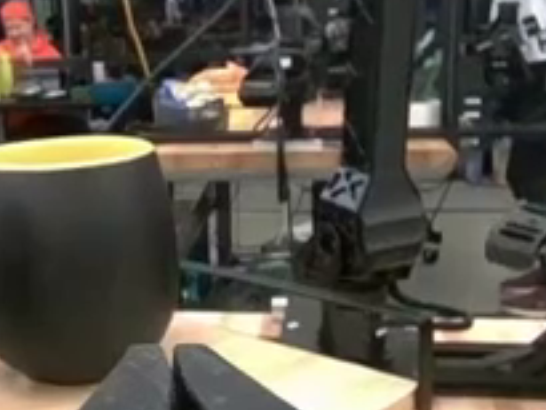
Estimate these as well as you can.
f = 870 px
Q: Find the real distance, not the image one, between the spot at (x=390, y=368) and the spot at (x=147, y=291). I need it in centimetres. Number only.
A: 37.5
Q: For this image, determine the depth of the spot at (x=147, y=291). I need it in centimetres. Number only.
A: 41.6
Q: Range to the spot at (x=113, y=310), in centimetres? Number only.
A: 40.3
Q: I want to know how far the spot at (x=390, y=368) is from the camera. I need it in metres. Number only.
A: 0.745
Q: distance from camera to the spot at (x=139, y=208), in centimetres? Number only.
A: 40.8
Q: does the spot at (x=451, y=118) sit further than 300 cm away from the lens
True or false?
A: False
